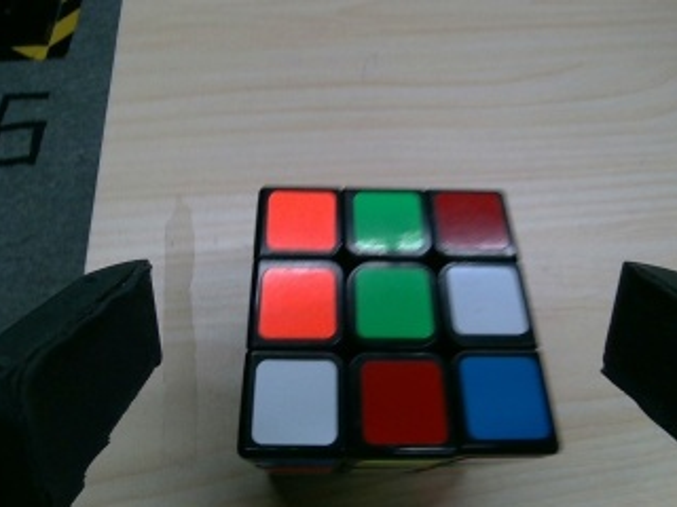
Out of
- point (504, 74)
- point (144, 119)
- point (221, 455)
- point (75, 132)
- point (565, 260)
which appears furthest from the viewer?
point (75, 132)

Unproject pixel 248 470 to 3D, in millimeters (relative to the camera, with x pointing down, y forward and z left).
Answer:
(60, 126, 25)

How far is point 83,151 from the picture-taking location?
959 mm

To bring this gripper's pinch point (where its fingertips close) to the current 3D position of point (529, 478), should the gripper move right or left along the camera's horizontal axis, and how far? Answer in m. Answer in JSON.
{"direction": "right", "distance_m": 0.044}

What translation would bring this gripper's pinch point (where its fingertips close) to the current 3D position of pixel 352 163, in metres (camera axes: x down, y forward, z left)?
(-0.043, 0.066, 0.005)

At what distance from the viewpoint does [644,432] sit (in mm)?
135

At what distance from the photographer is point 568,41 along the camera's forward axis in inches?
8.71

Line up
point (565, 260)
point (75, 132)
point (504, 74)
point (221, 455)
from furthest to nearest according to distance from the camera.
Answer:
point (75, 132), point (504, 74), point (565, 260), point (221, 455)

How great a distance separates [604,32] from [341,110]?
0.471 ft

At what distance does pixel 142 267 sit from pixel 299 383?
36 millimetres

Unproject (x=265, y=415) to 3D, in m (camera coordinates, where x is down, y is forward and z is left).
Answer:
(0.028, 0.079, 0.013)

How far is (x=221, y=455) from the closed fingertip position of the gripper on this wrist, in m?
0.066

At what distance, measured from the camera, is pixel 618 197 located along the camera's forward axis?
177 millimetres

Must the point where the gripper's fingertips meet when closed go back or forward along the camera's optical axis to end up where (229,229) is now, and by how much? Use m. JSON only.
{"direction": "forward", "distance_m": 0.049}

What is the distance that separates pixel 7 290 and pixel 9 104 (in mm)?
472

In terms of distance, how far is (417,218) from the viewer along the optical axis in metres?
0.099

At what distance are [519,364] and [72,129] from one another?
1.123 m

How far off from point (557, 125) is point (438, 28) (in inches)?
2.97

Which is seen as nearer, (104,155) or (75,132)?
(104,155)

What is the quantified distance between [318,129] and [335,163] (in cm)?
1.9

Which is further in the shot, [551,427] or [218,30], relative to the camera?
[218,30]

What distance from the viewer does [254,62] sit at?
8.05 inches

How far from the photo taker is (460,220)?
99mm

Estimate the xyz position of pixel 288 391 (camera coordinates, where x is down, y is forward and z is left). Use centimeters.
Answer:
(2.5, 8.1, 0.9)

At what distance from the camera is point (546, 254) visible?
16.3 cm

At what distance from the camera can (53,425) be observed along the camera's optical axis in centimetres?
6.1
